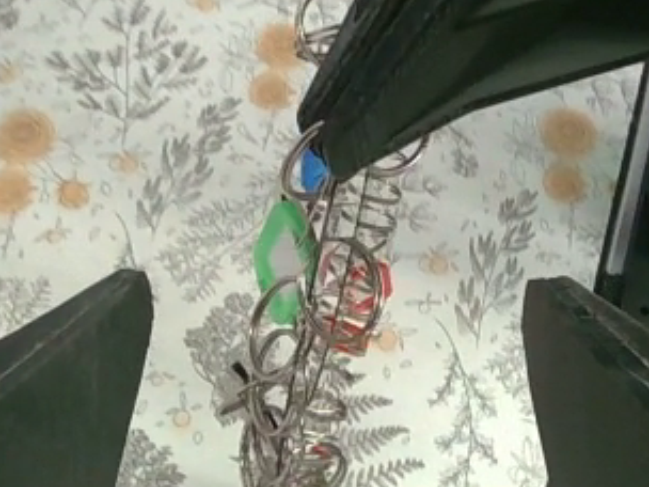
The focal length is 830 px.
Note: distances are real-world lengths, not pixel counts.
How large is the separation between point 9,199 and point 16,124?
0.05 metres

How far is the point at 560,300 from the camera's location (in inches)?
5.13

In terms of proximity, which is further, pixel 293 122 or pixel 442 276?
pixel 293 122

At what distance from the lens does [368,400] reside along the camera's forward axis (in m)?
0.47

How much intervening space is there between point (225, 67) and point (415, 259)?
0.610ft

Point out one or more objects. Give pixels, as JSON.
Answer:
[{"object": "keyring", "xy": [295, 159]}]

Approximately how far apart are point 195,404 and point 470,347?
0.16m

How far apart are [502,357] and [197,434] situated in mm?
177

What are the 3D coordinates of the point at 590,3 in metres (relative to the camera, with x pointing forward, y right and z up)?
(0.161, 0.053, 0.048)

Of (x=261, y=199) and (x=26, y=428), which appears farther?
(x=261, y=199)

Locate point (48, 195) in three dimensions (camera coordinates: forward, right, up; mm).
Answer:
(512, -169, 30)

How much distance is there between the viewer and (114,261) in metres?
0.49

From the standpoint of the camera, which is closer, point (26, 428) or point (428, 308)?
point (26, 428)

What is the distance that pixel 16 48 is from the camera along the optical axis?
21.94 inches

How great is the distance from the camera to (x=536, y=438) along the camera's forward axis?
46.3cm

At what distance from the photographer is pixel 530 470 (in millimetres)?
456

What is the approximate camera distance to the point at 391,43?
14.1 centimetres

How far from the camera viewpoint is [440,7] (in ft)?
0.44
